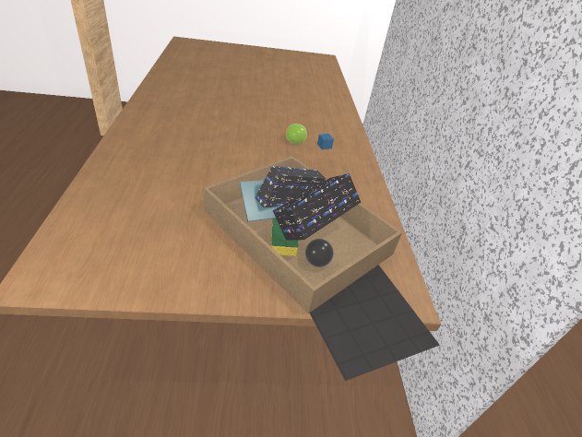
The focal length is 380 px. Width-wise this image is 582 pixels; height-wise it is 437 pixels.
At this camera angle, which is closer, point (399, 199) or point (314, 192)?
point (314, 192)

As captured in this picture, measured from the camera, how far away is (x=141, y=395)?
1.435 m

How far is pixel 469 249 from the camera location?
3.905 feet

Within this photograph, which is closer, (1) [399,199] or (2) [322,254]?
(2) [322,254]

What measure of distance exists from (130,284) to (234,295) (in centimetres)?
21.8

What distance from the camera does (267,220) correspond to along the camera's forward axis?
992 millimetres

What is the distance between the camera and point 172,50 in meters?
1.907

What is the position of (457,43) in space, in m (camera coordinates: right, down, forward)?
(0.592, -0.620, 1.344)

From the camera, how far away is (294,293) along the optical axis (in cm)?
80.0

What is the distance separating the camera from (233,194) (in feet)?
3.361

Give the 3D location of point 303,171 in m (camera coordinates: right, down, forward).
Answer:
(0.033, -0.118, 0.961)

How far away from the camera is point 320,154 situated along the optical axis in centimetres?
129.6

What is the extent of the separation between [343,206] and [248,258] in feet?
0.837

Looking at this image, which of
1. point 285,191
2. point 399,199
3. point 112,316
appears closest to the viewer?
point 112,316

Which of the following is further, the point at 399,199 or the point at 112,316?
the point at 399,199

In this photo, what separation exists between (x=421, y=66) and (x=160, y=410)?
1.735 m

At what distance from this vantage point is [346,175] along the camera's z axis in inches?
35.82

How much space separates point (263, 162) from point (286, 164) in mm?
130

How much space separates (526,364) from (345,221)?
557 mm

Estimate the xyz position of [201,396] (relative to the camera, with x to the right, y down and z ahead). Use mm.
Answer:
(-344, 687, 1457)

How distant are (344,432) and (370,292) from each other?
0.855 meters

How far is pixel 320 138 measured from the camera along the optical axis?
1.317m

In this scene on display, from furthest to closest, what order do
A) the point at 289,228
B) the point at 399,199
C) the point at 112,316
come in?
the point at 399,199
the point at 289,228
the point at 112,316
